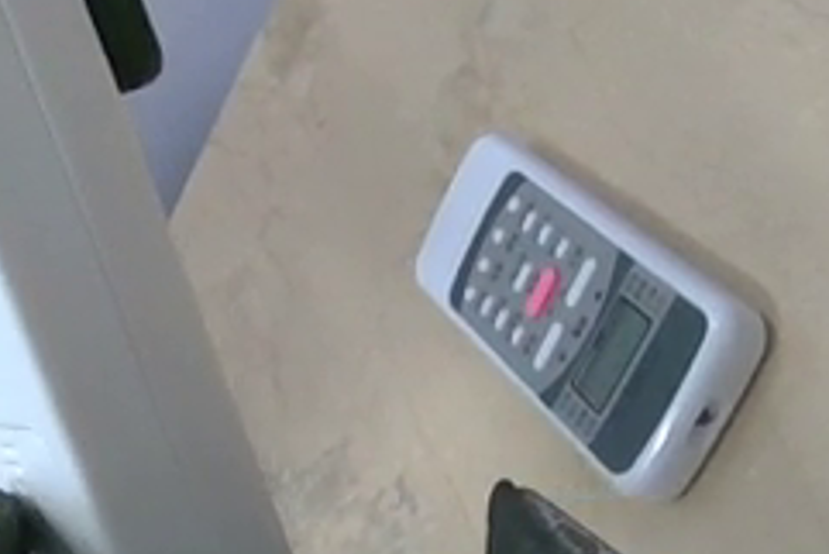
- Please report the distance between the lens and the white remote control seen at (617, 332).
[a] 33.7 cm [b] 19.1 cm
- [a] 33.7 cm
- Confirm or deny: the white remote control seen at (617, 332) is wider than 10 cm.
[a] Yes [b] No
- [b] No
